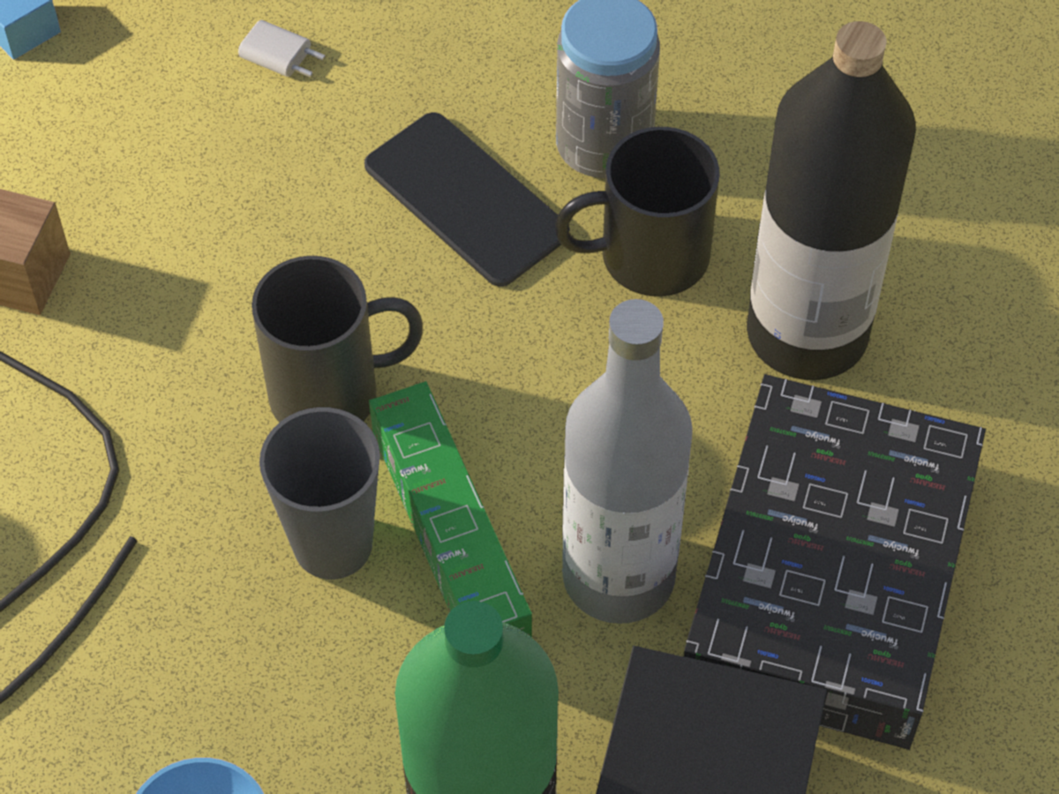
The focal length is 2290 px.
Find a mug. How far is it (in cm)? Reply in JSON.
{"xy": [657, 186], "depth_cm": 166.3}
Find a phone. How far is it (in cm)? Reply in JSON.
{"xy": [465, 198], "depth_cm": 168.5}
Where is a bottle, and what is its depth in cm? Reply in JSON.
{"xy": [626, 476], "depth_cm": 135.0}
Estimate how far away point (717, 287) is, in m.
1.65
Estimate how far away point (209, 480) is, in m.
1.57
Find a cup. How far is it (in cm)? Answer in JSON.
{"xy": [319, 476], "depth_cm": 151.8}
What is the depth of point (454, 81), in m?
1.75
